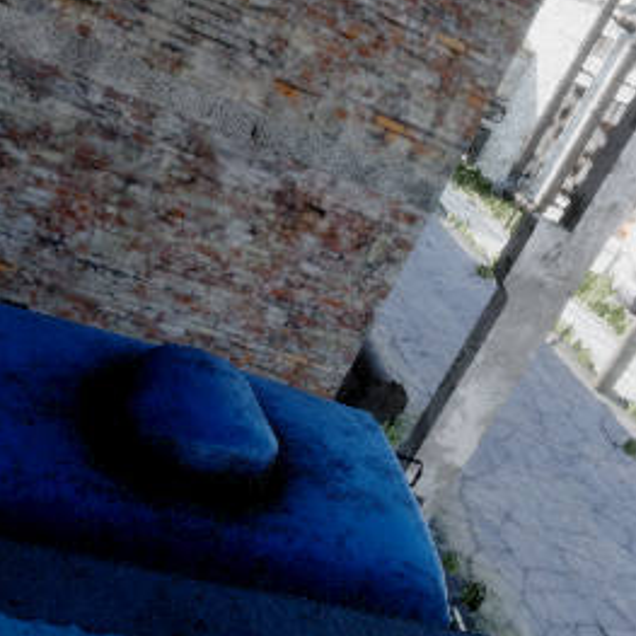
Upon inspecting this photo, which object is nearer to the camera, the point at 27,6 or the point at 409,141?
the point at 27,6

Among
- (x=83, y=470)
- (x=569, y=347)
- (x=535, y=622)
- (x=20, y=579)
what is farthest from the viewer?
(x=569, y=347)

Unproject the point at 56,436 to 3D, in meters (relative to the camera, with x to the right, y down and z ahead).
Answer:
(-1.17, 0.53, 3.39)

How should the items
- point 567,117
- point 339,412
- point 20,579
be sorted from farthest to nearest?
point 567,117, point 339,412, point 20,579

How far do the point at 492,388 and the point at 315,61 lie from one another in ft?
12.1

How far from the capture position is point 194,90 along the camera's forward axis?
6.87m

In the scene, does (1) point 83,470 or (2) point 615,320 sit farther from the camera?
(2) point 615,320

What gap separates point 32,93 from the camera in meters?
6.63

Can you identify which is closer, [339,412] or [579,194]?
[339,412]

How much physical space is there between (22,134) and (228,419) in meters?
4.39

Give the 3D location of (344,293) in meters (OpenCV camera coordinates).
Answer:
(0.26, -0.25, 8.09)

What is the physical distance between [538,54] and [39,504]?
157 feet

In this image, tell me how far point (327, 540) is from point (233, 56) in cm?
467

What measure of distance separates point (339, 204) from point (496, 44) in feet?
6.67

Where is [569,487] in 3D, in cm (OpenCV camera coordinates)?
(461, 313, 1443)

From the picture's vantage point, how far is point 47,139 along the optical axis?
269 inches

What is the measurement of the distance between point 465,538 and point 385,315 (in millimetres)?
7725

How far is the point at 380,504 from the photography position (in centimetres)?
405

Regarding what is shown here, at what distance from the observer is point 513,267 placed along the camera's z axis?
7429mm

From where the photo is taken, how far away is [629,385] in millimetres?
21989

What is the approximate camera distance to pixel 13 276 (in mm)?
7349

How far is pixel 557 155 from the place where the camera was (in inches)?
1612

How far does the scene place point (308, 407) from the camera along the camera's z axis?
15.4 feet
